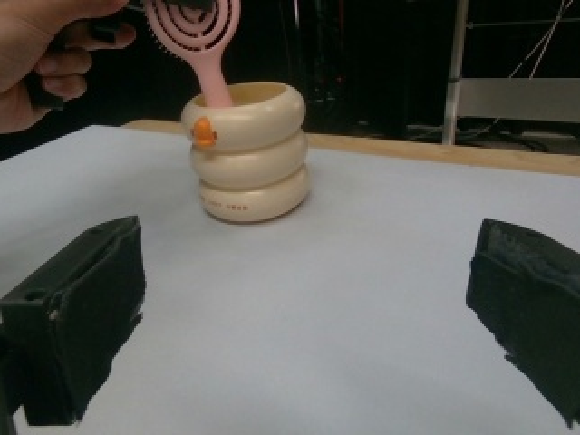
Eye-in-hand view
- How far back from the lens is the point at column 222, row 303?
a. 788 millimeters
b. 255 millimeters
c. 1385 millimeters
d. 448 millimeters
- b
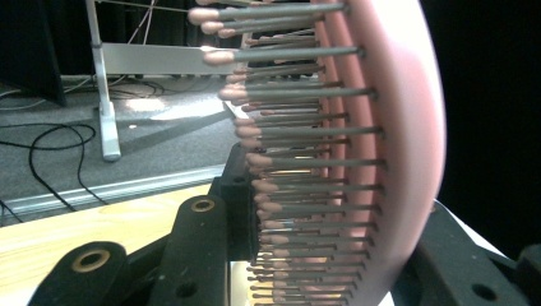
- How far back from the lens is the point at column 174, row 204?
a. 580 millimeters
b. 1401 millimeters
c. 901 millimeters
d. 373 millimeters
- d
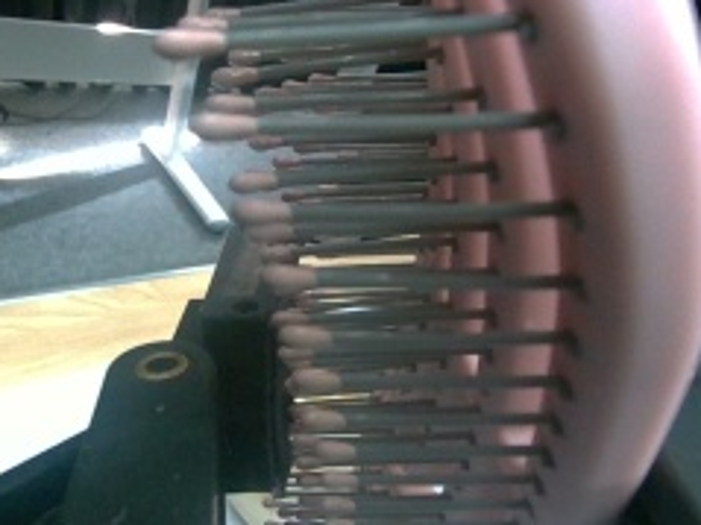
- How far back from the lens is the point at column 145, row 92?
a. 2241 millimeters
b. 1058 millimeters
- a
